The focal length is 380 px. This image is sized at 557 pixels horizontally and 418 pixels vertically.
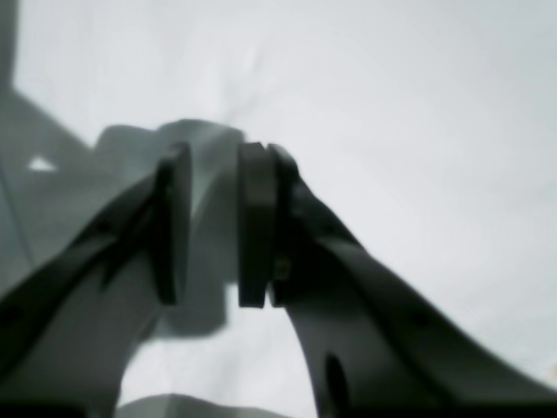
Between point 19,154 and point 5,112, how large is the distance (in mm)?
12

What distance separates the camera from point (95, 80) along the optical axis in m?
0.105

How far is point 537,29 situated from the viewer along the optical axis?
0.164 m

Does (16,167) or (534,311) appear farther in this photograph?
(534,311)

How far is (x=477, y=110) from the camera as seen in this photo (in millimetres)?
160

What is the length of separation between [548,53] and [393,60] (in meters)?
0.074

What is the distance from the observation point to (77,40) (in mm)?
101

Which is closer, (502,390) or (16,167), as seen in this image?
(502,390)

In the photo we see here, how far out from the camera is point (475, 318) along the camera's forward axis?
17.9 centimetres

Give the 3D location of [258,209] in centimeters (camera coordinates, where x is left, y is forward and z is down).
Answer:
(0.5, 9.0, 0.0)

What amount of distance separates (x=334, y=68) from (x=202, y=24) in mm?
47

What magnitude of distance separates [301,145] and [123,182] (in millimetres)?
61

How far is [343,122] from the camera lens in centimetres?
13.9

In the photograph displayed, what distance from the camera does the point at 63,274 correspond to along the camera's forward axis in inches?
2.55

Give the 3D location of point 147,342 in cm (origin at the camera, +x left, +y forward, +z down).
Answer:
(4.5, 12.7, 4.6)

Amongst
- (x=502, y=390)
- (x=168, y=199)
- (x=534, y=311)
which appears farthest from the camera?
(x=534, y=311)

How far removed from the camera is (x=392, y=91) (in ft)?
0.472

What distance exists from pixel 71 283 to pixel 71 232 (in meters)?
0.055

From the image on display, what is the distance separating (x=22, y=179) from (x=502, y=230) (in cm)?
18.6

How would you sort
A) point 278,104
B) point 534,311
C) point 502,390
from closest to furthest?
point 502,390 < point 278,104 < point 534,311

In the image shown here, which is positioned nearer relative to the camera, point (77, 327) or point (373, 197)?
point (77, 327)

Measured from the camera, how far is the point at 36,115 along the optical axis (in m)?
0.100

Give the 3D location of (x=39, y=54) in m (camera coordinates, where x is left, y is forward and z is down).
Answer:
(0.067, 0.098, -0.044)
